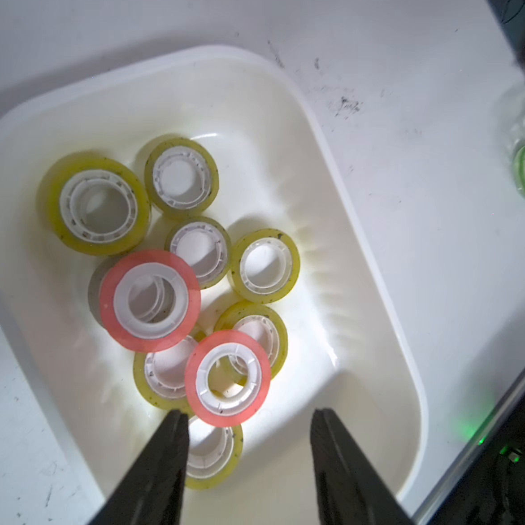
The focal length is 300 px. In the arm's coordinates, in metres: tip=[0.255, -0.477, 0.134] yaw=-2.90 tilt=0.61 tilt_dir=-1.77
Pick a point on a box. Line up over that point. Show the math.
Box: pixel (260, 127)
Going straight down, the gripper lands at: (209, 352)
Error right in the image ≈ 0.030 m
Error up in the image ≈ 0.132 m
Image right, in the arm's axes = (cos(yaw), sin(yaw)) = (cos(-2.90), sin(-2.90)) = (-0.971, -0.239)
Image up, in the arm's axes = (-sin(yaw), cos(yaw)) = (0.239, -0.971)
Move = error right * image right + error up * image up = 0.030 * (-0.971, -0.239) + 0.132 * (0.239, -0.971) = (0.002, -0.135) m
Target = tip + move = (0.255, -0.477) + (0.002, -0.135) = (0.257, -0.612) m
Length of the move = sqrt(0.002^2 + (-0.135)^2) = 0.135 m
Lined up before the move (within 0.02 m)? 0.135 >= 0.02, so no
